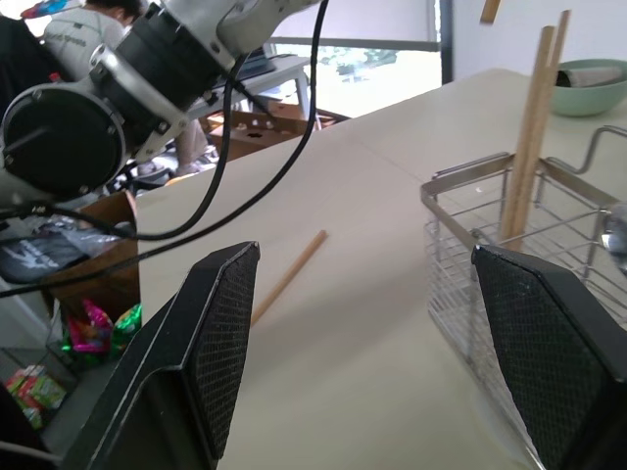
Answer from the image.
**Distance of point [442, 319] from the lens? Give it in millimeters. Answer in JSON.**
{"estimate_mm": 332}

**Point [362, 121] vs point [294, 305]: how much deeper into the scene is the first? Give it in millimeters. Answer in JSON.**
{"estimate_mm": 359}

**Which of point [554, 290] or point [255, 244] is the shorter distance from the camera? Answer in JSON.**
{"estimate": "point [554, 290]"}

